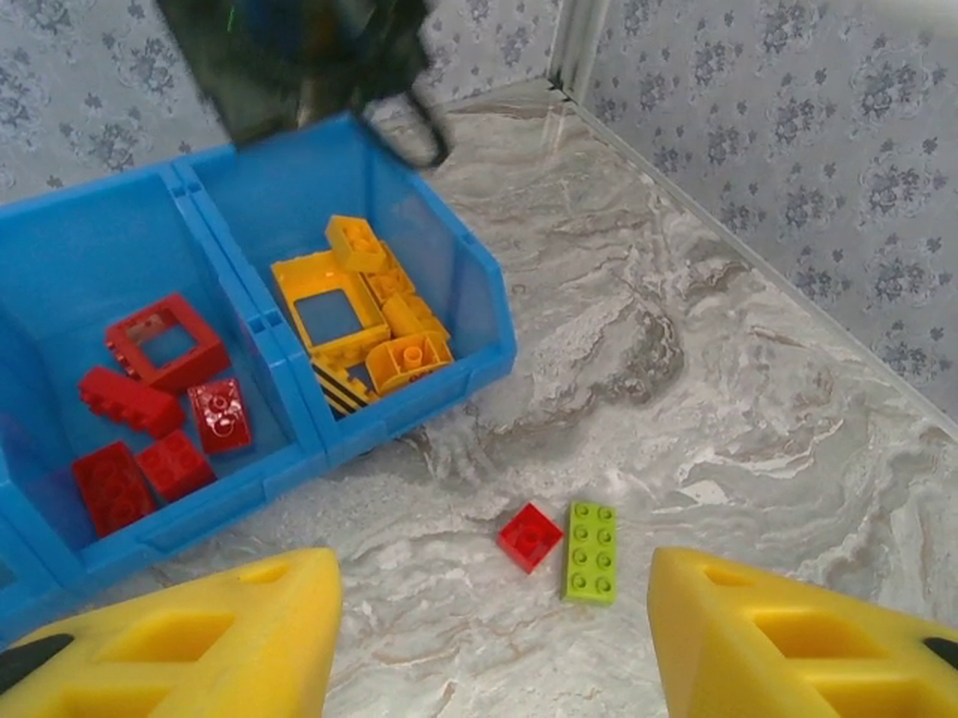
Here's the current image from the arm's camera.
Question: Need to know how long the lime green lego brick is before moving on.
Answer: 64mm

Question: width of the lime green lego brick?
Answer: 31mm

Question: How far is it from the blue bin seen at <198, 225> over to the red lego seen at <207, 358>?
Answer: 98mm

